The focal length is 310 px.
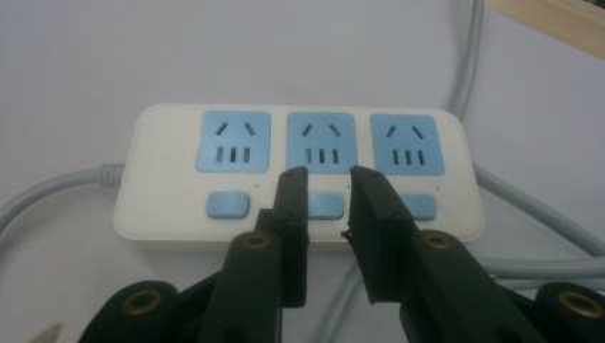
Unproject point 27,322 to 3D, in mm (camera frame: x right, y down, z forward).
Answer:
(-126, 69, 142)

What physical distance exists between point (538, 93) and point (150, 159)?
24.2 cm

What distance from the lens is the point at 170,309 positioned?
0.055 meters

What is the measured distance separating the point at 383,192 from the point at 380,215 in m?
0.012

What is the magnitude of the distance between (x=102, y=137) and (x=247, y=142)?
0.098 meters

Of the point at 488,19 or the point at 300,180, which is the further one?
the point at 488,19

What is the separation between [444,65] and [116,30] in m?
0.231

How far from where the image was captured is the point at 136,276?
0.496ft

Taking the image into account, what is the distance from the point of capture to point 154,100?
7.65 inches

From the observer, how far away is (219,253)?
15.7cm

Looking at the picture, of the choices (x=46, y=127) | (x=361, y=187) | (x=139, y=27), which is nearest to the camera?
(x=361, y=187)

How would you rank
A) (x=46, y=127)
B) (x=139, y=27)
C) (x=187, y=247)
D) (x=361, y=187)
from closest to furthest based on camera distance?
(x=361, y=187), (x=187, y=247), (x=46, y=127), (x=139, y=27)

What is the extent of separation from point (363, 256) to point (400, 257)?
0.013 m

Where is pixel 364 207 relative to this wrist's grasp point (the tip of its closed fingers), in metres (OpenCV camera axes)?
(0.008, 0.003, -0.027)

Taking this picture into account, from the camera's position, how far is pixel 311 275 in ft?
0.507

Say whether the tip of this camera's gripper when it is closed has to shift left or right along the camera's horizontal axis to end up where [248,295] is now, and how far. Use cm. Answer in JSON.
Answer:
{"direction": "left", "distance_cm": 1.8}

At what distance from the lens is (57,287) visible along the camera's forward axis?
0.148 meters

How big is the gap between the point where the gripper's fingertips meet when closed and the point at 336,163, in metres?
0.037

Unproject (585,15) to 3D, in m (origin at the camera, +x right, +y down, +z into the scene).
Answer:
(0.249, -0.137, 0.272)

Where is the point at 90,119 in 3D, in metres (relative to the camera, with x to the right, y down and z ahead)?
(-0.129, -0.032, 0.187)

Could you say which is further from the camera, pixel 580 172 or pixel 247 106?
pixel 580 172

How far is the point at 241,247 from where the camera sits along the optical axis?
0.069 meters

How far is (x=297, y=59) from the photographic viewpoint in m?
0.212

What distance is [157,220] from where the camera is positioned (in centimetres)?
13.3

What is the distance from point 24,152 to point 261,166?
0.473 ft

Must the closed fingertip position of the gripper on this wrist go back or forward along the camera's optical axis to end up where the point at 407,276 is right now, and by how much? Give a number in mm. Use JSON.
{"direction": "back", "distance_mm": 39}

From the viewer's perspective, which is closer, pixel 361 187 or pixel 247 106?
pixel 361 187
